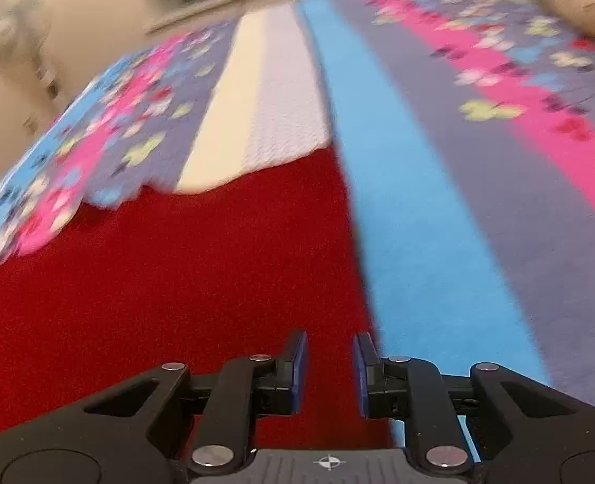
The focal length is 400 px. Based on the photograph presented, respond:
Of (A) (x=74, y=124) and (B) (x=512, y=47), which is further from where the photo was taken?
(A) (x=74, y=124)

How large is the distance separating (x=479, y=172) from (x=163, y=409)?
37.0 centimetres

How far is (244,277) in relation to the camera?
320 mm

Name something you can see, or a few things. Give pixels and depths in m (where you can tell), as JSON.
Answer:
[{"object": "garment", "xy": [164, 274], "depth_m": 0.345}, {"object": "standing fan", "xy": [14, 30]}, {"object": "blanket", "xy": [440, 237], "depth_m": 0.310}]

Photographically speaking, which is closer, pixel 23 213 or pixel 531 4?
pixel 23 213

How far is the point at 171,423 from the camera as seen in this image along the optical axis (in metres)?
0.07

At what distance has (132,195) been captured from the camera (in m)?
0.49

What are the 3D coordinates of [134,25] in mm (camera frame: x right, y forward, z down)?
(-875, 1732, -1122)

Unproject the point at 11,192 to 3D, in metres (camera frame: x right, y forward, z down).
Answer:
(-0.618, 0.688, -0.106)

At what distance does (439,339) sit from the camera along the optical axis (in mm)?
246

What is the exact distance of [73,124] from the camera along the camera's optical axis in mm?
892

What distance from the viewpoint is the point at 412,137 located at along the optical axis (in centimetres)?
43.2

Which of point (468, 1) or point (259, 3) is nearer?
point (468, 1)

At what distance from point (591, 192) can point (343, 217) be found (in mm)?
244

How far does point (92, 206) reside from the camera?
0.47m

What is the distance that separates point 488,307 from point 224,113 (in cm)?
51.3

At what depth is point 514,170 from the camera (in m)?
0.35
